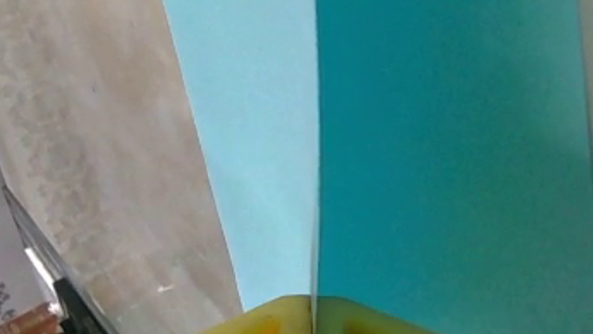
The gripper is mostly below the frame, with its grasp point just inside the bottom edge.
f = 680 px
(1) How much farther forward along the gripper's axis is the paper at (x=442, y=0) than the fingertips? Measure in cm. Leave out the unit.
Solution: 0.7
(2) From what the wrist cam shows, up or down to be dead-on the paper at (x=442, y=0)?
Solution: up
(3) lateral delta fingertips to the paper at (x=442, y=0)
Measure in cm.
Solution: 1.6 right
